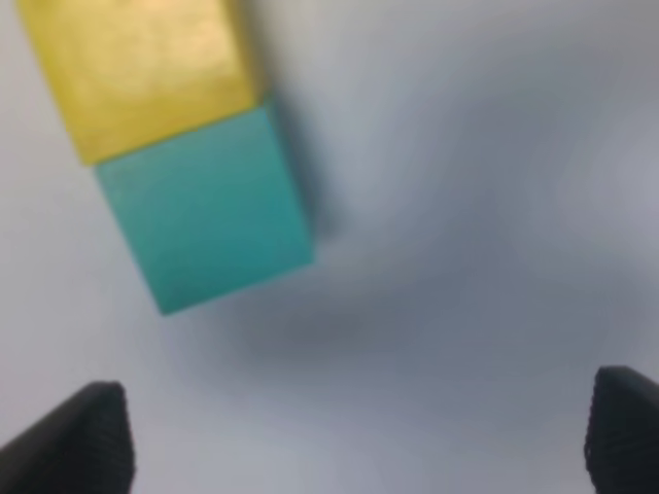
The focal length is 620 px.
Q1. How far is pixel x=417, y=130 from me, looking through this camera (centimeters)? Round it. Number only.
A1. 17

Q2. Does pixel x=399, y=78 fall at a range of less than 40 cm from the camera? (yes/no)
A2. Yes.

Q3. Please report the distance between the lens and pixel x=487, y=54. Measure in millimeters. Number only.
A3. 160

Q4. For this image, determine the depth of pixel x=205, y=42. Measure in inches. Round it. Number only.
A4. 5

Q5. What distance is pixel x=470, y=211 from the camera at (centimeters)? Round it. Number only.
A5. 17

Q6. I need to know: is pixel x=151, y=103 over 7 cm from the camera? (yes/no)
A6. Yes.

